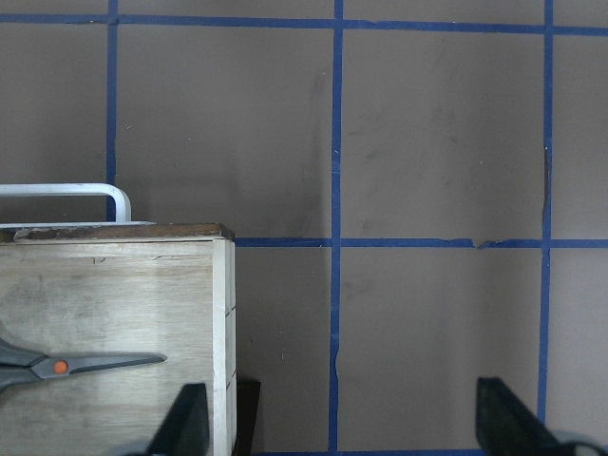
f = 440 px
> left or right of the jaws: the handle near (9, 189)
Left
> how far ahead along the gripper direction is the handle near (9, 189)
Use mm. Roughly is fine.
173 mm
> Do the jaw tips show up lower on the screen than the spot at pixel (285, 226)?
Yes
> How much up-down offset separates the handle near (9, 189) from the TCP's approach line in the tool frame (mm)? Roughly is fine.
70 mm up
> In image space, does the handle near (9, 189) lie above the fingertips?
Yes
